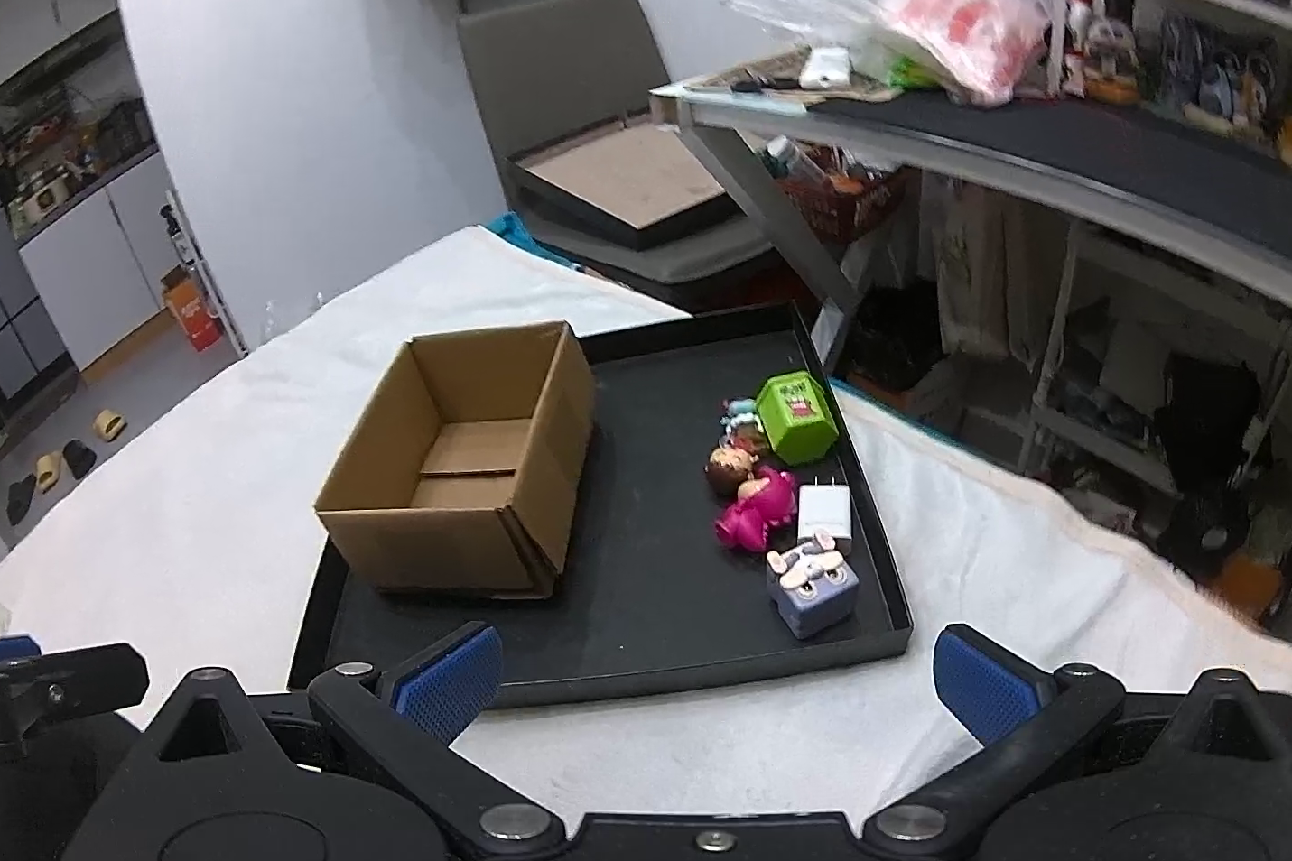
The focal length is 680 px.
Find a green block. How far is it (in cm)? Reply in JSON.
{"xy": [798, 419], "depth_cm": 48.6}
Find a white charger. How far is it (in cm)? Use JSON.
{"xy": [825, 513], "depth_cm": 45.5}
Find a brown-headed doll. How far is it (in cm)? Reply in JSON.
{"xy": [730, 468], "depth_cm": 48.3}
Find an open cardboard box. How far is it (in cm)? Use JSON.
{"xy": [462, 476], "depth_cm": 53.4}
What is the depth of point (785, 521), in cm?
46.0
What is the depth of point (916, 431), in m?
0.517
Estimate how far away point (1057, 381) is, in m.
0.776
